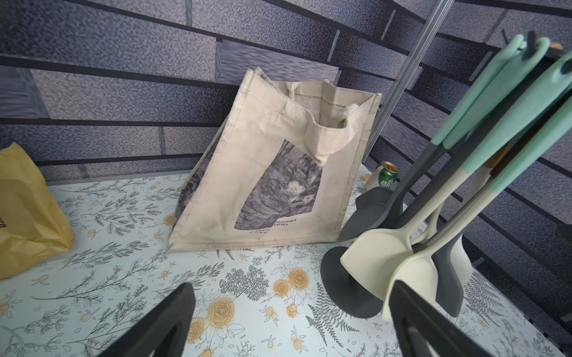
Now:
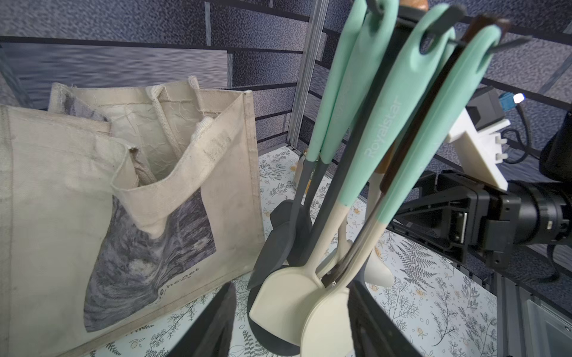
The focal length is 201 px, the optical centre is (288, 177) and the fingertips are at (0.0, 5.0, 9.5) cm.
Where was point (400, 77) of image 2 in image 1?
[541, 86]
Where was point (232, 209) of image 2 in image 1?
[331, 183]
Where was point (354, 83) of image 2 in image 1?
[499, 88]
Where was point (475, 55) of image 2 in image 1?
out of view
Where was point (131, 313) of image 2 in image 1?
[258, 227]
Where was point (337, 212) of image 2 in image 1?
[456, 179]
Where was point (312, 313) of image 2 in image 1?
[399, 267]
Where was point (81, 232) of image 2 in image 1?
[253, 159]
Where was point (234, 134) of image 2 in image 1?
[363, 121]
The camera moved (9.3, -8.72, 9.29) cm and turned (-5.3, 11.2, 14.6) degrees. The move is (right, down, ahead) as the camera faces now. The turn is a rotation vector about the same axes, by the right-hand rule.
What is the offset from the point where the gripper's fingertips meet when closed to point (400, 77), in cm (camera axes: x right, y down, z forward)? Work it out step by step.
Same point in image 1: (541, 86)
Lens distortion: small, but non-square pixels can throw off triangulation
Estimated depth ≈ 9.9 cm
Right of the camera ≈ 5.5 cm
Down from the camera ≈ -4.6 cm
From the fingertips = (right, down, depth) - fingertips = (5.5, -4.6, 9.9) - (0.0, 5.0, 9.5) = (5.5, -9.6, 0.4) cm
Would the fingertips close on that exact spot? no
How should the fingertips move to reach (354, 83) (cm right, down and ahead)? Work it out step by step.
Same point in image 1: (499, 88)
Lens distortion: small
Corrected for the turn = (499, 88) rotated by (5.3, -11.2, -14.6) degrees = (412, 39)
Shift in x = 412 - 354 = 58 px
Pixels from centre = 412 - 288 = 124 px
Depth = (focal length * move right - pixels from centre * move ahead) / shift = (201 * 9.3 - 124 * 9.29) / 58 = (1869.3 - 1151.96) / 58 = 717.34 / 58 = 12.4 cm
Right of the camera ≈ 4.0 cm
Down from the camera ≈ -5.4 cm
From the fingertips = (right, down, depth) - fingertips = (4.0, -5.4, 12.4) - (0.0, 5.0, 9.5) = (4.0, -10.4, 2.9) cm
Would the fingertips close on that exact spot? no
